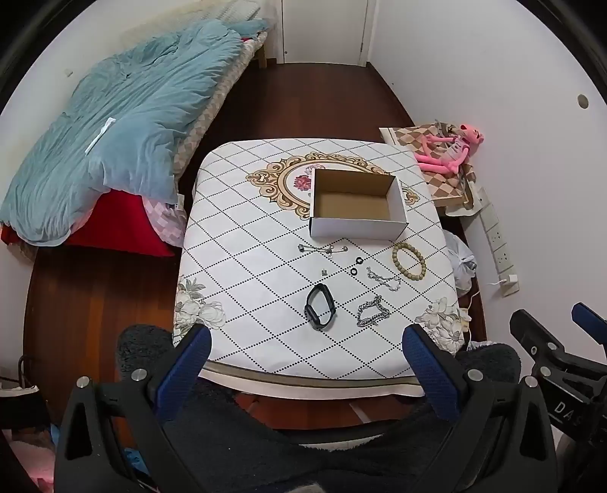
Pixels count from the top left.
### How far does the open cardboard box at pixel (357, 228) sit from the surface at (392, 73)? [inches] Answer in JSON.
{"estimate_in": 70.2}

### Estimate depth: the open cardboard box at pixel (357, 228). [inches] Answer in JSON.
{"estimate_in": 16.5}

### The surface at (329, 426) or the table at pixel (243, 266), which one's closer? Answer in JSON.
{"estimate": "table at pixel (243, 266)"}

